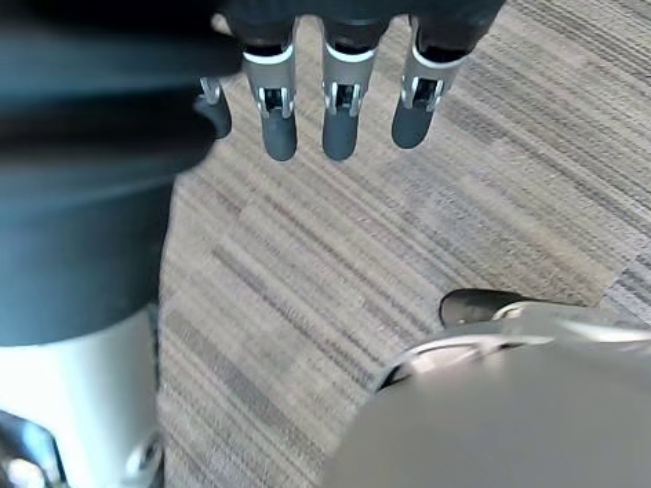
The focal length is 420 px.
The spot at pixel (167,192) has a depth from the camera of 63 mm.
The scene depth at the spot at pixel (611,394) is 177 mm.
Out of the spot at pixel (224,113) and the spot at pixel (581,192), the one further from the camera is the spot at pixel (581,192).
In this image, the depth of the spot at pixel (261,390) is roughly 527 mm.
Of the spot at pixel (567,466) and the spot at pixel (218,305), the shallower in depth is the spot at pixel (567,466).
As the crow flies, the spot at pixel (261,390) to the spot at pixel (224,113) is 446 mm.
